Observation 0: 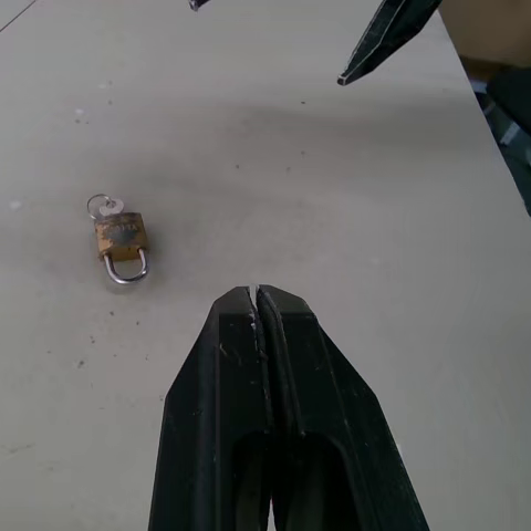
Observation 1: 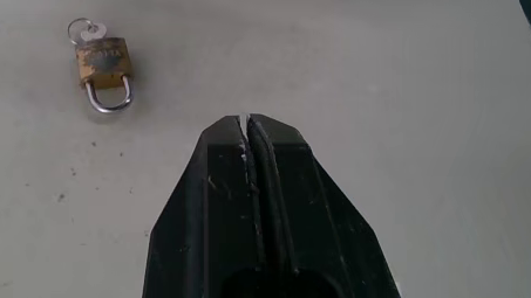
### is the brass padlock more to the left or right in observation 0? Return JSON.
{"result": "left"}

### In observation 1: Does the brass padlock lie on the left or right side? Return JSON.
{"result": "left"}

